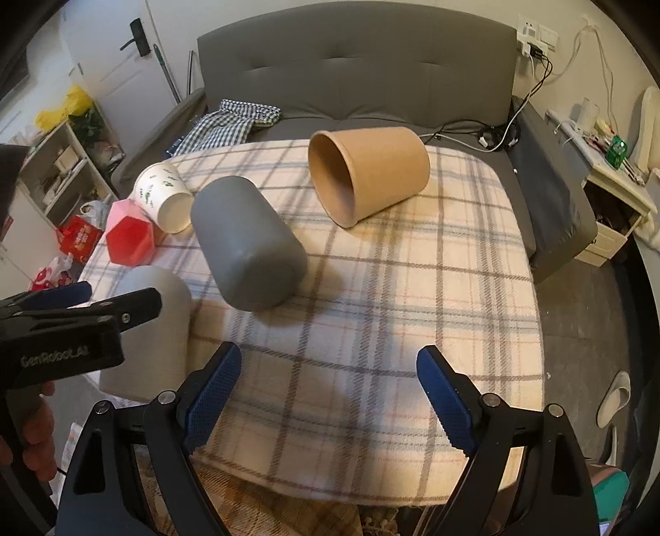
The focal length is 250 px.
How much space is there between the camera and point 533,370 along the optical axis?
146 mm

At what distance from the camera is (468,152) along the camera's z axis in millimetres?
605

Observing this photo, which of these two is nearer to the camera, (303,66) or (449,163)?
(449,163)

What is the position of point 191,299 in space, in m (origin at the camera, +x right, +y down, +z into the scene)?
(-0.130, 0.022, 0.213)

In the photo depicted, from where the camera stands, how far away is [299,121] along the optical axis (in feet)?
2.518

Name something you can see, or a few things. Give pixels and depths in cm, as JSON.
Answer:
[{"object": "checked cloth", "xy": [231, 121], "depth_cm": 73.1}]

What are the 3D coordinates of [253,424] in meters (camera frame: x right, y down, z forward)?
(-0.054, 0.106, 0.153)

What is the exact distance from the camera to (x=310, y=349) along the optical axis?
181mm

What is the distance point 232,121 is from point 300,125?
24.8 centimetres

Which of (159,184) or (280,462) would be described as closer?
(280,462)

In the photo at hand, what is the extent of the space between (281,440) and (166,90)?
5.103 feet

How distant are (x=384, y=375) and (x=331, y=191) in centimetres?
18.3

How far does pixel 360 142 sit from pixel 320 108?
75.4cm

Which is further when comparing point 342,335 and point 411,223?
point 411,223

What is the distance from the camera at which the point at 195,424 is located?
0.061 meters

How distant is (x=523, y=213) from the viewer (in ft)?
1.602

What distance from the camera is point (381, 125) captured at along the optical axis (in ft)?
2.318

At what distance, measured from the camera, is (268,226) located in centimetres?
16.4
